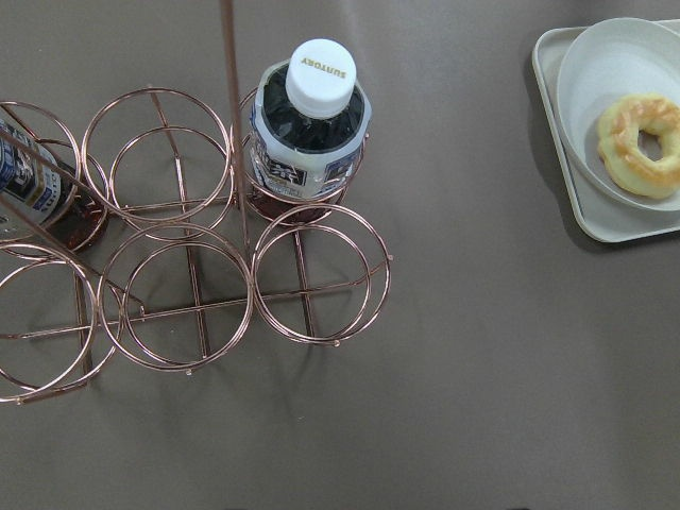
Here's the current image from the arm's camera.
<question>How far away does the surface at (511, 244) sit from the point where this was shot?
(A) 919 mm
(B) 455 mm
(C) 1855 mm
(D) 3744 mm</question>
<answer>(B)</answer>
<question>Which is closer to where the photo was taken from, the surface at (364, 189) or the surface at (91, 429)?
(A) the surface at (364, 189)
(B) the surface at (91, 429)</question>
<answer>(B)</answer>
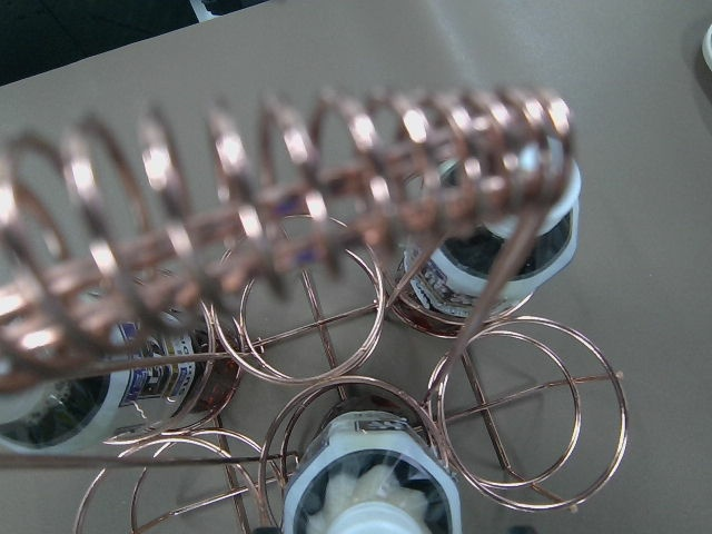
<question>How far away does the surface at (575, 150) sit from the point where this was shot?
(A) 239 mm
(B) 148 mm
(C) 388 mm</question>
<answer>(C)</answer>
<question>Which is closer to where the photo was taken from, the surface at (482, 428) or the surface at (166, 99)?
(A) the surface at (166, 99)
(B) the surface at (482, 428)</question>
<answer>(B)</answer>
